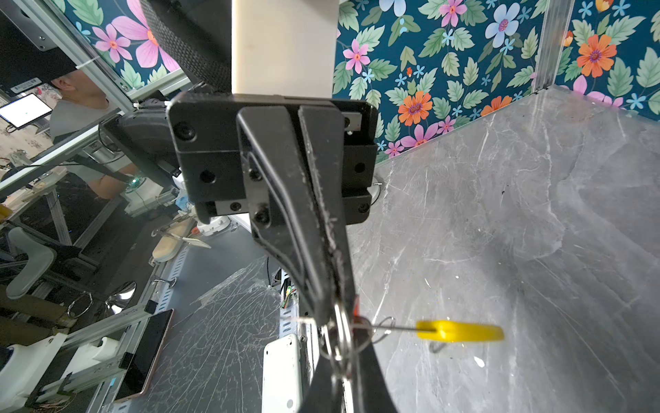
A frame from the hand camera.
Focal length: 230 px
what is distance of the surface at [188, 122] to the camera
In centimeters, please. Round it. Its depth is about 9cm.
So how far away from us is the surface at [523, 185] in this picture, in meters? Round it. Looks like 0.48m.
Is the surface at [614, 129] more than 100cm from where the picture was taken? no
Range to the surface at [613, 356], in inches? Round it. It's about 11in away.
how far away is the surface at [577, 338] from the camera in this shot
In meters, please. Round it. The depth is 0.31m.
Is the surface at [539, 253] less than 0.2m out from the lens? no
